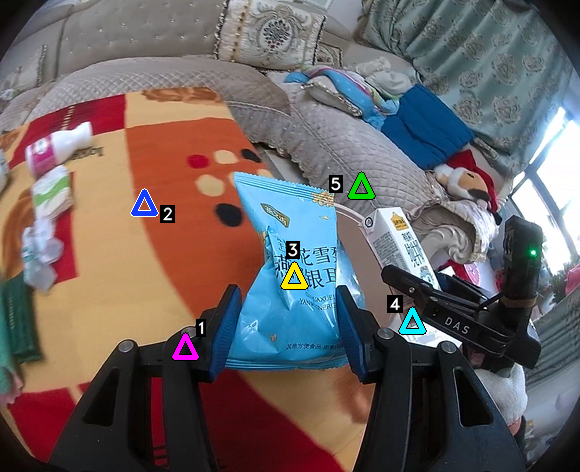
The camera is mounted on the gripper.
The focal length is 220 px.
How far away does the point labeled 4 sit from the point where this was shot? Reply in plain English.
From where the picture was taken, the point labeled 4 is about 173 millimeters away.
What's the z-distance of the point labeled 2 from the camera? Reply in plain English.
As far as I can tell, the point labeled 2 is 197 millimeters from the camera.
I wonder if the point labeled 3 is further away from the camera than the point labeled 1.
yes
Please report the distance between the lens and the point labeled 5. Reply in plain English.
The z-distance from the camera to the point labeled 5 is 762 millimeters.
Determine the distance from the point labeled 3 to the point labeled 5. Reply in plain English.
Between the point labeled 3 and the point labeled 5, the distance is 731 millimeters.
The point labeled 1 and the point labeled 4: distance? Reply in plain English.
The point labeled 1 and the point labeled 4 are 189 millimeters apart.
